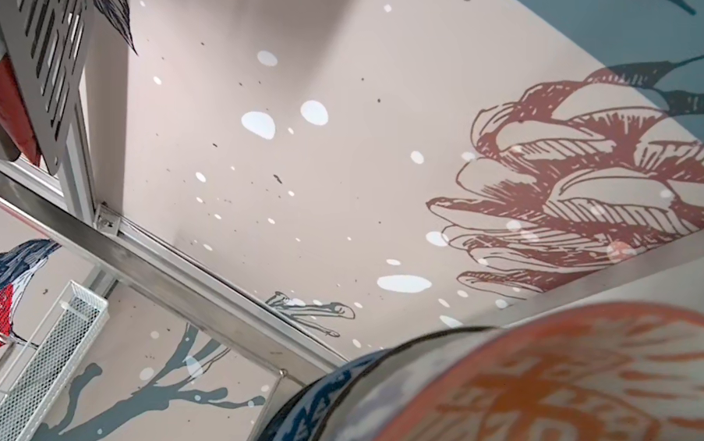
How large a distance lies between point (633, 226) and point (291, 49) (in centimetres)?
24.2

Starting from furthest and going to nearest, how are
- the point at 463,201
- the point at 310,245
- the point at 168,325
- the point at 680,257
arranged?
the point at 168,325
the point at 310,245
the point at 463,201
the point at 680,257

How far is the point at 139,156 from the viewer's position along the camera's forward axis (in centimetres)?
56.7

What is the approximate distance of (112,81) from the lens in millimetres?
484

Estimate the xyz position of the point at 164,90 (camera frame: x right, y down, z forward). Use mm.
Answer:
(-169, -107, 459)

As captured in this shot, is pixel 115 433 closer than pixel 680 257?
No

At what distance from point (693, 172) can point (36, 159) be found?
0.349m

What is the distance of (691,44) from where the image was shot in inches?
10.65

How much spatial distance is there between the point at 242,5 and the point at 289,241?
0.847 ft

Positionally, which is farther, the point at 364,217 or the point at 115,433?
the point at 115,433

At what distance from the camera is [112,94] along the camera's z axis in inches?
19.63

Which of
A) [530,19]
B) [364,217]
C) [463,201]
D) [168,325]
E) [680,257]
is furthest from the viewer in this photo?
[168,325]

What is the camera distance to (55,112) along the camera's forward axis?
0.284 meters

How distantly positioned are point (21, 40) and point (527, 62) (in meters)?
0.252

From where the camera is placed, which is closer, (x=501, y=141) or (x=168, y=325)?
(x=501, y=141)

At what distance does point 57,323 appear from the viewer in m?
0.601

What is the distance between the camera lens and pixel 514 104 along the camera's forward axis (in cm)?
33.2

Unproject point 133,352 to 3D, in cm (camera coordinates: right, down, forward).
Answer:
(-30.3, 17.0, 67.5)

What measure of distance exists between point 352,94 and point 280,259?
0.903 feet

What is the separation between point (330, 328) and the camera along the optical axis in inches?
27.24

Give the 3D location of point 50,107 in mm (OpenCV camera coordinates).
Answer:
(-164, -58, 269)

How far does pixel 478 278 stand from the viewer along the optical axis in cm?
46.7

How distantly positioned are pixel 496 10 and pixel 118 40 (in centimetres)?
30.9
